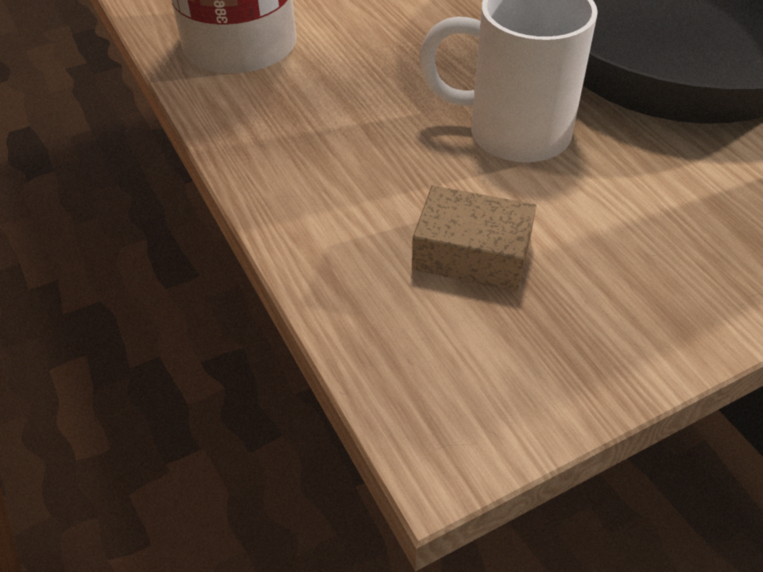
The mug near x=520, y=73 is how far from the camera in centimetres? Leave out the unit.
48
The box near x=473, y=237 is how far from the camera in centimetres? Leave out the unit.
45
The point at x=459, y=98 is how far from the camera in centimetres? Leave out the unit.
54
The point at x=661, y=1 is how far from the camera in centimetres? Leave out the unit.
65
The point at x=474, y=119 is how far from the camera in centimetres? Leave out the unit.
54
The point at x=221, y=40 is how far from the camera in centimetres? Leave out the unit.
58
Please compute the straight-line distance between the mug near x=520, y=73 and the box near x=473, y=237. In centimetres, please. Leave out the unit.
11
What is the Euclidean distance between the point at x=459, y=98 and the point at x=550, y=33 in centimetres? Leave out the unit.
7
